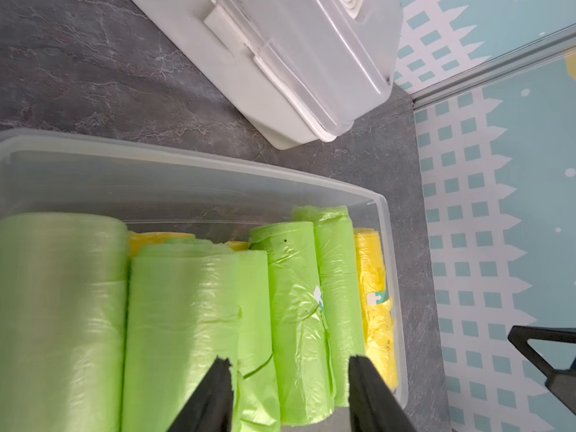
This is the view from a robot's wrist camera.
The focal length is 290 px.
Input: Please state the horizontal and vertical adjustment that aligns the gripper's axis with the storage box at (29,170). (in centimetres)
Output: left by 9.7 cm, up by 5.2 cm
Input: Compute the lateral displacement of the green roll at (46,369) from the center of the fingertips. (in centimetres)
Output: left by 8.2 cm
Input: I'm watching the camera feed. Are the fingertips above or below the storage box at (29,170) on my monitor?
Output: below
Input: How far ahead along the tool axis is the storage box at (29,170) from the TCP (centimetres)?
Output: 4.3 cm
